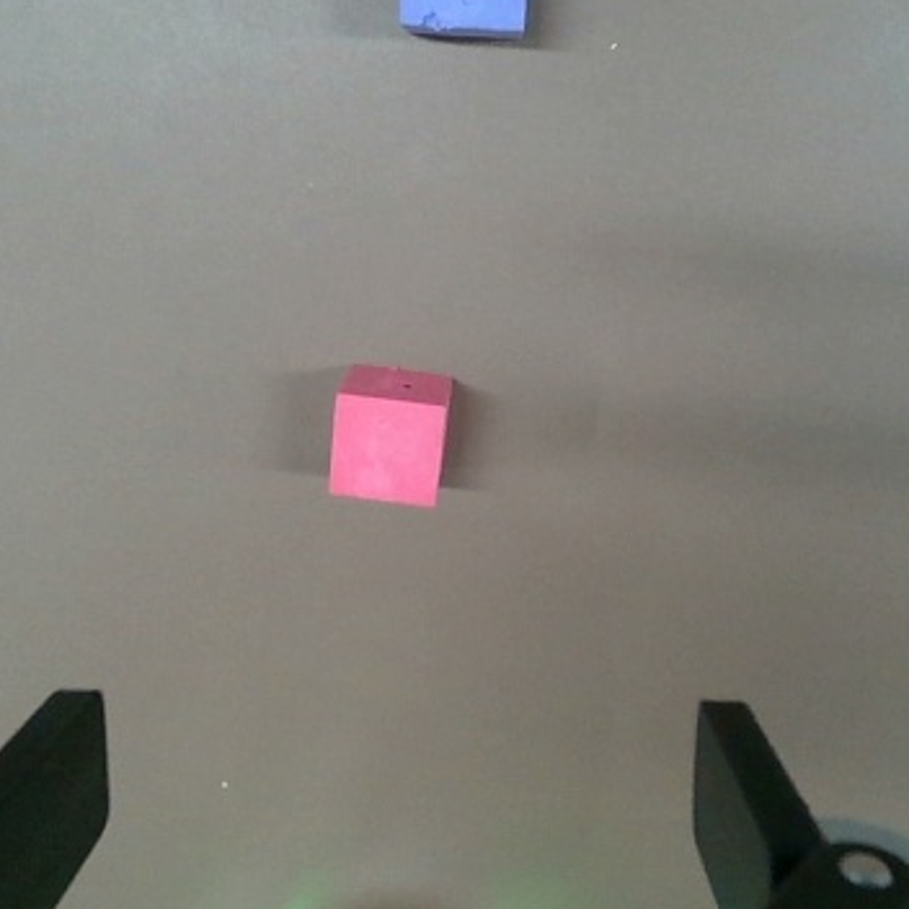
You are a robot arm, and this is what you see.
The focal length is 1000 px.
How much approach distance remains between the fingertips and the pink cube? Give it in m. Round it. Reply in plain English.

The pink cube is 0.38 m ahead.

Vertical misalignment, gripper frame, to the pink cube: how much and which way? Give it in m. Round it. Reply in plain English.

That's 0.01 m up, gripper frame.

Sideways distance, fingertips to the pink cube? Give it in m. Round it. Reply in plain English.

Maybe 0.03 m left.

